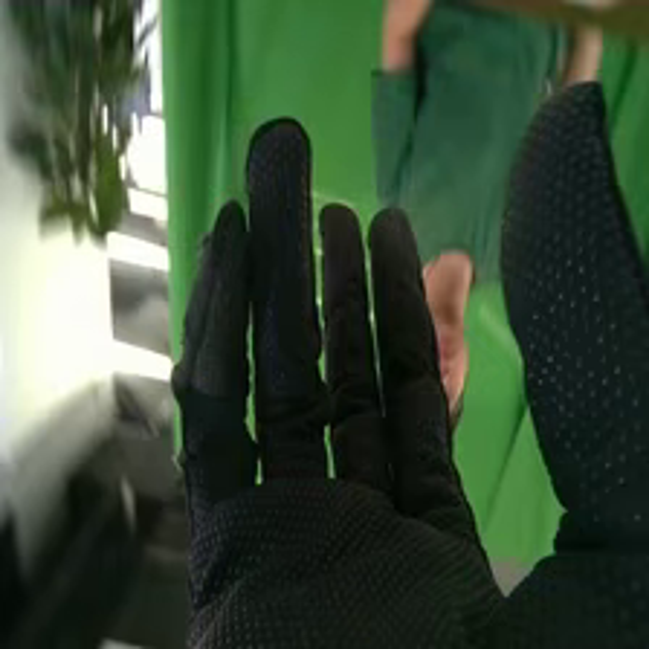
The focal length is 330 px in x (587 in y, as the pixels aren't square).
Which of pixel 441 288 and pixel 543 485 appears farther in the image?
pixel 543 485

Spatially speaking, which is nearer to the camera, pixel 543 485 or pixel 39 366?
pixel 543 485

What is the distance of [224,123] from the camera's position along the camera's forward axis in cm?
120.6

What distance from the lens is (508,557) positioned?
1443 mm

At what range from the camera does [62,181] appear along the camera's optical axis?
2301 mm

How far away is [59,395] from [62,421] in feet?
0.39

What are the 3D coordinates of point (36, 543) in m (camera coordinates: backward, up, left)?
(-2.298, -0.879, 2.061)

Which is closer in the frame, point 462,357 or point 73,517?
point 462,357

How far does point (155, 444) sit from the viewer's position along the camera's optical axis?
9.361 feet

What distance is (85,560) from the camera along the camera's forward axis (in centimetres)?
209.6

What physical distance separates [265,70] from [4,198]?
1.99 metres

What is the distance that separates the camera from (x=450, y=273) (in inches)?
33.94

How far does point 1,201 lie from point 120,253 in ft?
3.61

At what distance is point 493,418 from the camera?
54.10 inches

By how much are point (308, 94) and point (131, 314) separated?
2.80 meters

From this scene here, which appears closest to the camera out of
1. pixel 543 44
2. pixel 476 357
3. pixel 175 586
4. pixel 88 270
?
pixel 543 44

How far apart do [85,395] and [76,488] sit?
452 mm

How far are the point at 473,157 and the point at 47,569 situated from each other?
10.309 feet

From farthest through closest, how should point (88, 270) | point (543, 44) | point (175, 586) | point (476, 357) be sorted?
point (88, 270)
point (175, 586)
point (476, 357)
point (543, 44)

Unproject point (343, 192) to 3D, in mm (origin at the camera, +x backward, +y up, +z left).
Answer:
(-1254, 280, -60)

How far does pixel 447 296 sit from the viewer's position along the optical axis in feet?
2.82

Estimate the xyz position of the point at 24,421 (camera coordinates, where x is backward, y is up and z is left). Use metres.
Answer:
(-2.208, -0.379, 2.060)

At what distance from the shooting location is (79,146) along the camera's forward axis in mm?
2318
